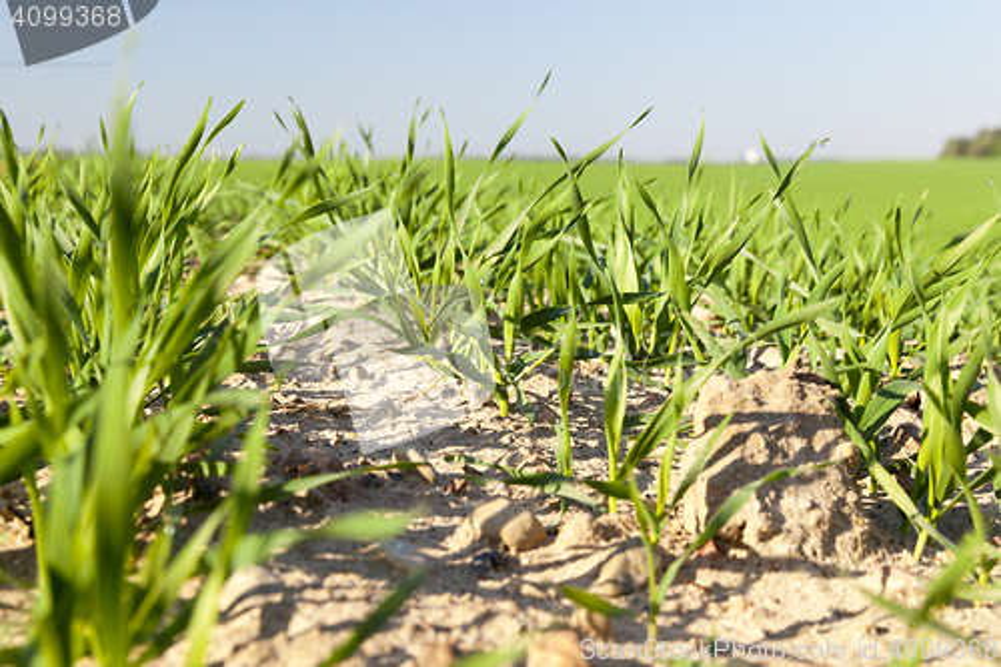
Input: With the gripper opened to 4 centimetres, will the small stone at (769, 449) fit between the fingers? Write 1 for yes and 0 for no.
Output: 0
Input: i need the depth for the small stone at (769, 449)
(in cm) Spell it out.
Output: thirty centimetres
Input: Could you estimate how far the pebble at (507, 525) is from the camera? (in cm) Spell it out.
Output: twenty-eight centimetres
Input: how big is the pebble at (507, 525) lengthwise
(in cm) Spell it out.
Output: three centimetres
